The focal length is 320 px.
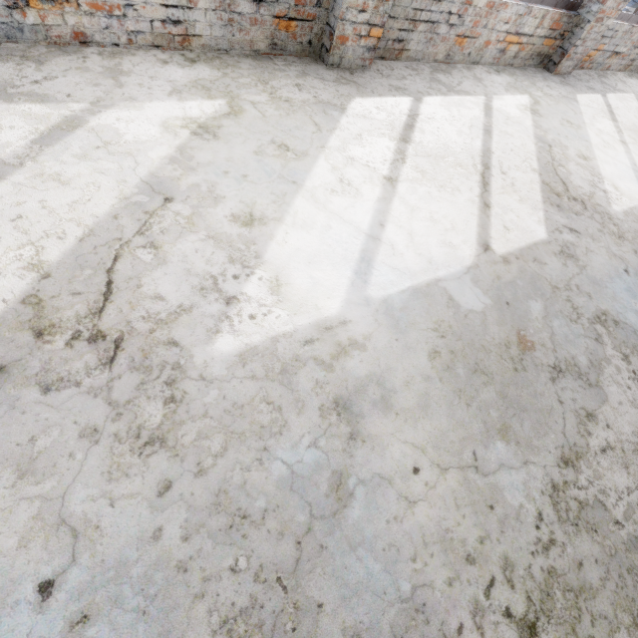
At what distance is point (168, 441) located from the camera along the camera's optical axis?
4.62 feet

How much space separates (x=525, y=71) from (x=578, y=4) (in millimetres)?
1007

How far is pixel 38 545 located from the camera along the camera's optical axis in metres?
1.15

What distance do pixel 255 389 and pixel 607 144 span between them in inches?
234

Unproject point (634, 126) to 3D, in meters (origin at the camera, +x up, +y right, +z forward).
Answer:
(3.13, 5.11, 5.17)

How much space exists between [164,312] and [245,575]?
125 centimetres

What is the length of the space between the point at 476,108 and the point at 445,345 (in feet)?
11.7

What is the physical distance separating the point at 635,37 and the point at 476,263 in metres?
7.54

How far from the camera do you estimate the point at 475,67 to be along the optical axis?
4641mm

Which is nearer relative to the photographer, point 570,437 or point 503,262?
point 570,437

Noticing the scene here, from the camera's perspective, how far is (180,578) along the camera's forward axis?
3.94ft

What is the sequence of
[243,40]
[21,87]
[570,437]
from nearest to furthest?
[570,437]
[21,87]
[243,40]

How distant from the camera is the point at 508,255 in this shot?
267cm

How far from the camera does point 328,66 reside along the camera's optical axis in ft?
11.4

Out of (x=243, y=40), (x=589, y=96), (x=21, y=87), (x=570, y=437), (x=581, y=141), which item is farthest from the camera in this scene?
(x=589, y=96)

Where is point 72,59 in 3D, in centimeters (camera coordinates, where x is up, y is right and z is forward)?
(203, -193, 249)

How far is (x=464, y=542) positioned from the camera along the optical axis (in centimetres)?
151

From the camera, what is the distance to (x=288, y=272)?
6.61ft

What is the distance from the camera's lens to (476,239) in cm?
266

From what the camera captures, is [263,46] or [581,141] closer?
[263,46]

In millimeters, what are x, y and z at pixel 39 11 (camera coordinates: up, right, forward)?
(2256, -2051, 2340)

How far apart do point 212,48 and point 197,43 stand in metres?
0.14

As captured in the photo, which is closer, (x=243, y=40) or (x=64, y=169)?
(x=64, y=169)
